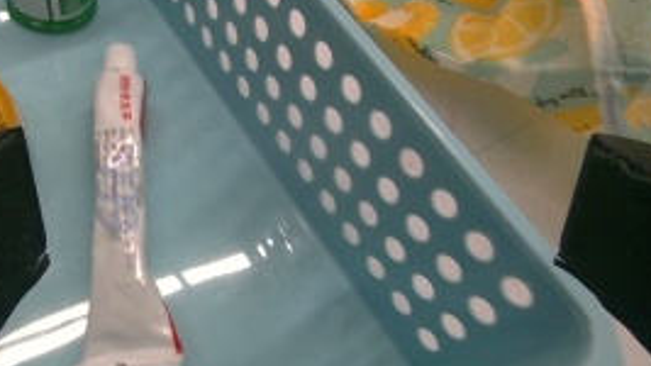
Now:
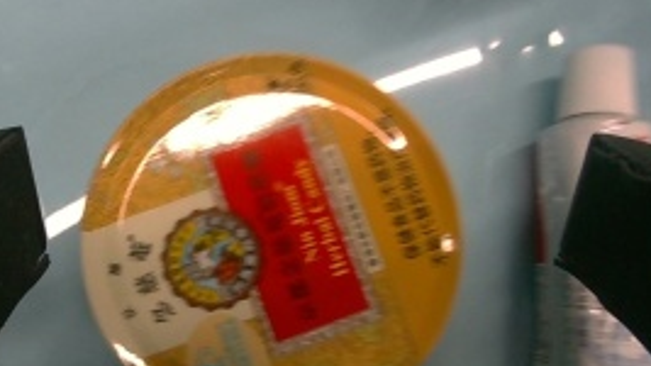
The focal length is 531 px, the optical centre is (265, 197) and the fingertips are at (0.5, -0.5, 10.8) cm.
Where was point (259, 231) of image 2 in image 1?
out of view
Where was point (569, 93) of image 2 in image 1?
[105, 67]
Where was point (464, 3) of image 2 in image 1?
[58, 42]
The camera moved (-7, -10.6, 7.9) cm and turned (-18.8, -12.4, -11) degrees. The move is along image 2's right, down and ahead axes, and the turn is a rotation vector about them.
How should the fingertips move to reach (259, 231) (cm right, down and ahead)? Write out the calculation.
Same point in image 1: out of view, so can't triangulate
Depth: about 9.7 cm
Right of the camera = (x - centre x) * depth / focal length = (259 - 265) * 9.7 / 531 = -0.1 cm
Down from the camera = (y - centre y) * depth / focal length = (231 - 197) * 9.7 / 531 = 0.6 cm
From the fingertips = (right, down, depth) - fingertips = (-0.1, 0.6, 9.7) - (0.5, -0.5, 10.8) = (-0.6, 1.1, -1.1) cm
Between the fingers? yes
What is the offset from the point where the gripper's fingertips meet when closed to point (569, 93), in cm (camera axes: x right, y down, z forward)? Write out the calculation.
Same point in image 1: (105, 67)
Lens distortion: small
Corrected for the turn = (105, 67) rotated by (18.8, 12.4, 11) degrees = (258, -154)
Disparity in x = 258 - 569 = -311 px
Pixels from centre = 258 - 265 = -7 px
Depth = (focal length * move right - pixels from centre * move ahead) / disparity = (531 * (-7) - (-7) * 7.9) / (-311) = (-3717 - (-55.3)) / (-311) = -3661.7 / (-311) = 11.8 cm
Right of the camera = (x - centre x) * depth / focal length = (569 - 265) * 11.8 / 531 = 6.8 cm
Down from the camera = (y - centre y) * depth / focal length = (93 - 197) * 11.8 / 531 = -2.3 cm
From the fingertips = (right, down, depth) - fingertips = (6.8, -2.3, 11.8) - (0.5, -0.5, 10.8) = (6.3, -1.8, 1.0) cm
Between the fingers? no
